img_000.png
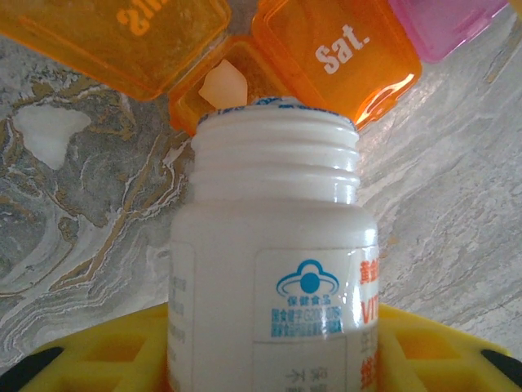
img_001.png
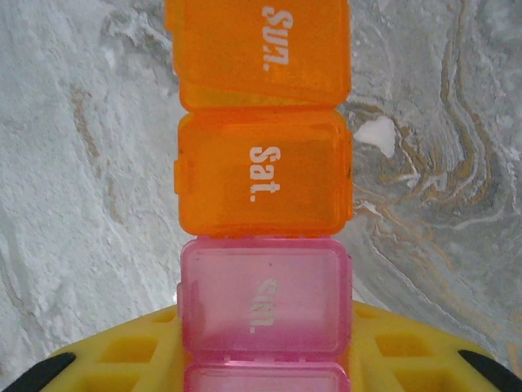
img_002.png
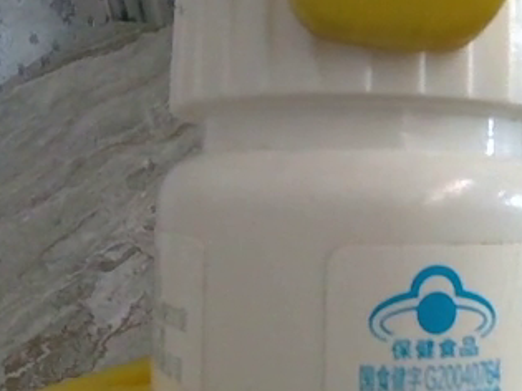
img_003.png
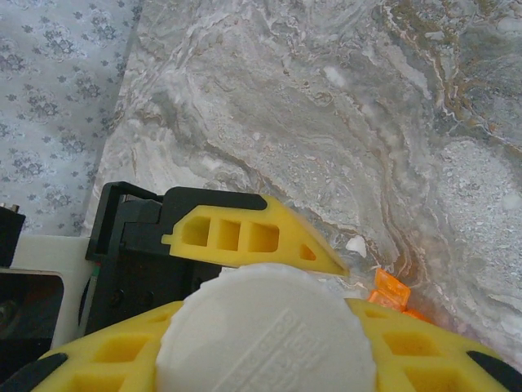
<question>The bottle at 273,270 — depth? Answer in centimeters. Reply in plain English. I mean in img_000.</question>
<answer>The estimated depth of the bottle at 273,270 from the camera is 5cm.</answer>
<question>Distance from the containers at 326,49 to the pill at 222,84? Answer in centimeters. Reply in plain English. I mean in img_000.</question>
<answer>The containers at 326,49 lie at a distance from the pill at 222,84 of about 3cm.</answer>
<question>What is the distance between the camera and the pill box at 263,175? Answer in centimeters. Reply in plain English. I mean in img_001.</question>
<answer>The image puts the pill box at 263,175 at a depth of 7cm.</answer>
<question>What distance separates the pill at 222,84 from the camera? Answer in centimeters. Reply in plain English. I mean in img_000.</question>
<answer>The z-distance from the camera to the pill at 222,84 is 8cm.</answer>
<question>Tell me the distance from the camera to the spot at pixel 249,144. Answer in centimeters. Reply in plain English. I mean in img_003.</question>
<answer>The distance from the camera to the spot at pixel 249,144 is 40cm.</answer>
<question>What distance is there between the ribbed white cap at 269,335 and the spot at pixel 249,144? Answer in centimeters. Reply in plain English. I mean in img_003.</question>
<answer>From the ribbed white cap at 269,335 to the spot at pixel 249,144 it is 36cm.</answer>
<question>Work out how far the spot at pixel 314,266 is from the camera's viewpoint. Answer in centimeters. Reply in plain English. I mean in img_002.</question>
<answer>The estimated depth of the spot at pixel 314,266 from the camera is 5cm.</answer>
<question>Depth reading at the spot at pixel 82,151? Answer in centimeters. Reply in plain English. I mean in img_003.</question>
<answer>The distance from the camera to the spot at pixel 82,151 is 65cm.</answer>
